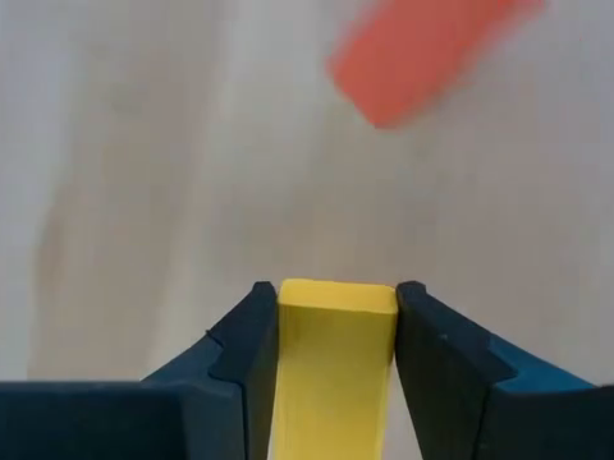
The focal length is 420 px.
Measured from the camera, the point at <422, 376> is 82 millimetres away.
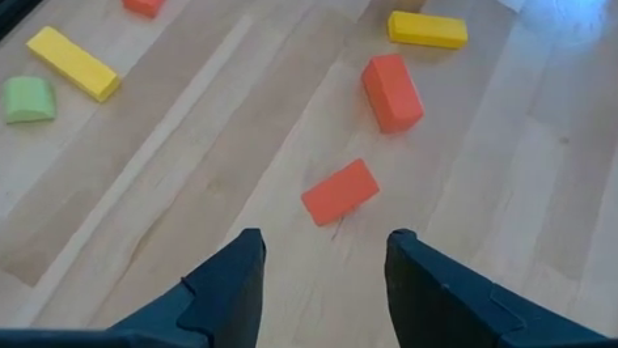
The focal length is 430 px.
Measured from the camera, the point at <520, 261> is 373 millimetres away.
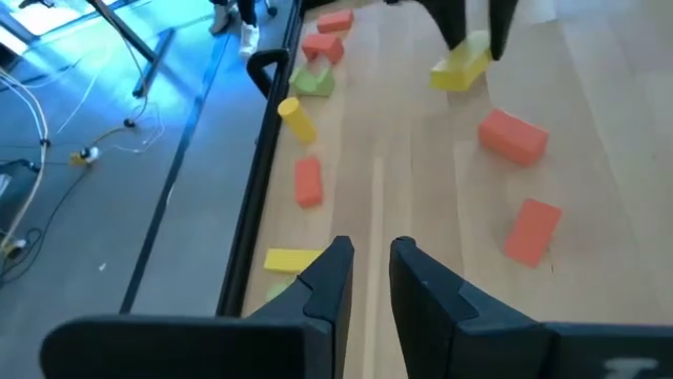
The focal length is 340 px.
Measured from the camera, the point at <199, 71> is 2374 millimetres away.
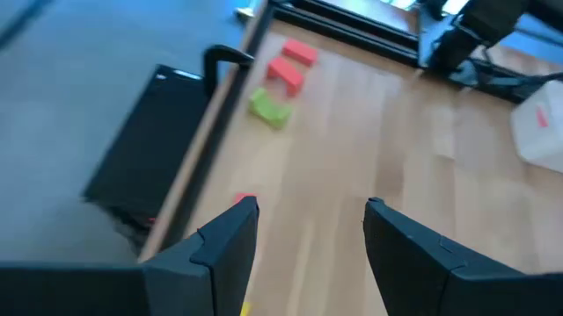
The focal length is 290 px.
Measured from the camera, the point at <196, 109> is 830 millimetres away.
